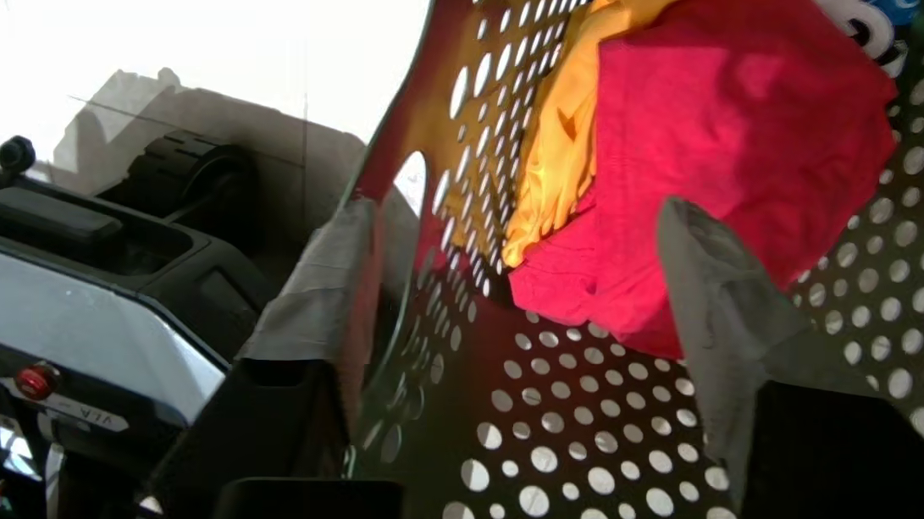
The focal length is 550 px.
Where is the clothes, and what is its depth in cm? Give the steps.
Pixel: (693, 142)
Endpoints: (596, 123), (845, 222)
Span in the image = sqrt((845 - 596)^2 + (222 - 123)^2) = 268 px
Actual span: about 17.3 cm
Distance from the camera = focal length * actual span / span in the image = 550 * 17.3 / 268 = 35.5 cm
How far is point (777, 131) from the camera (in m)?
0.326
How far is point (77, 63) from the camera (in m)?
0.557
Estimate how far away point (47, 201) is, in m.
0.411
